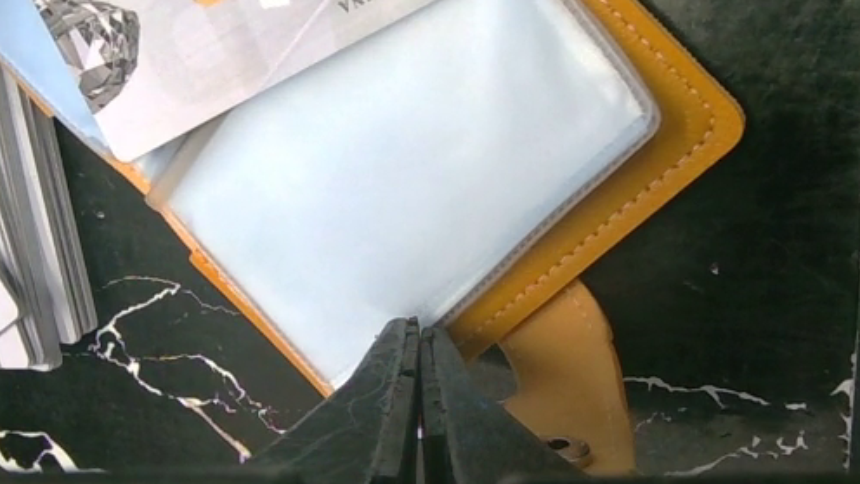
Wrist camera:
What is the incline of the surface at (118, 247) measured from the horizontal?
0°

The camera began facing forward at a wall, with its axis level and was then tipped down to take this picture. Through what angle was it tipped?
60°

